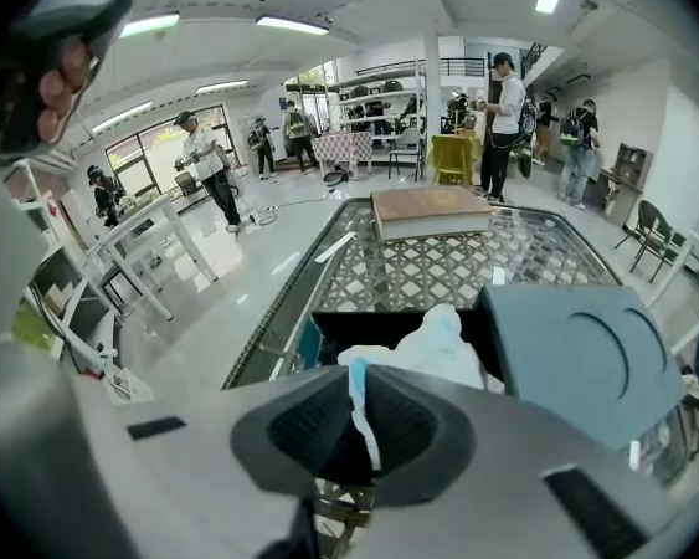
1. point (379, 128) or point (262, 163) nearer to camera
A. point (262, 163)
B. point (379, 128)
B
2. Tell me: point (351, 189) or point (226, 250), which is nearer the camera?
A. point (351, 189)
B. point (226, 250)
B
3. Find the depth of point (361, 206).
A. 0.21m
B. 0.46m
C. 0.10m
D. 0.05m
B
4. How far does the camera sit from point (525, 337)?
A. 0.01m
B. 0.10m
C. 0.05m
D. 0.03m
B
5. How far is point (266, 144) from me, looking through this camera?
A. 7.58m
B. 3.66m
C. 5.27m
B
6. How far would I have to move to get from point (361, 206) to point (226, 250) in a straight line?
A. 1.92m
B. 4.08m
A
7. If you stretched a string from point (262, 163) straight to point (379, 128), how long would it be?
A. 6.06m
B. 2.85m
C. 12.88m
B
